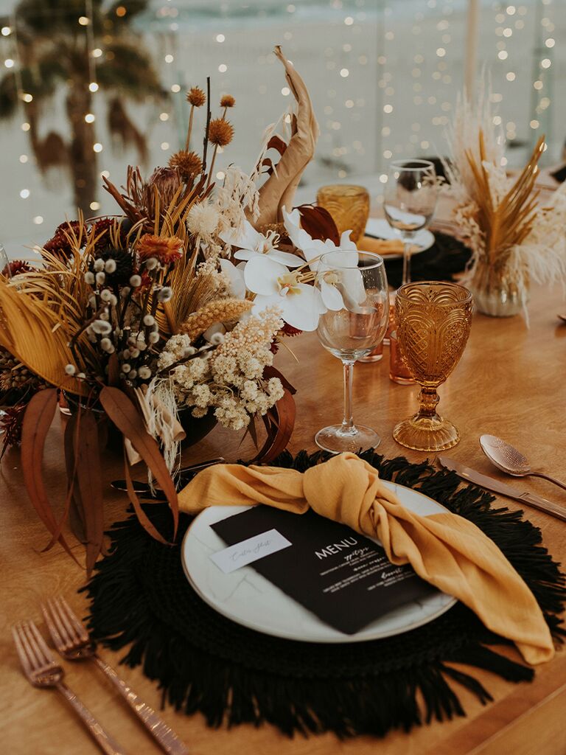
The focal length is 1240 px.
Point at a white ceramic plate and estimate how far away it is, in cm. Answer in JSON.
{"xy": [278, 605], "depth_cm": 103.0}
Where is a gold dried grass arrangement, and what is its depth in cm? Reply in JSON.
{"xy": [508, 209], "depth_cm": 161.0}
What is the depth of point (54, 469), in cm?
129.6
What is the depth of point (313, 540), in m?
1.109
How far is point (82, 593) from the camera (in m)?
1.089
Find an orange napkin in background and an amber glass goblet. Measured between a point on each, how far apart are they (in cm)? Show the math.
Orange napkin in background: at (396, 531), depth ≈ 108.3 cm
Amber glass goblet: at (431, 355), depth ≈ 129.5 cm
Offset across the image ≈ 16.8 cm
Depth offset = 129.5 − 108.3 = 21.2 cm
Total distance = √(offset across the image² + depth offset²) = √(16.8² + 21.2²) = 27.0 cm
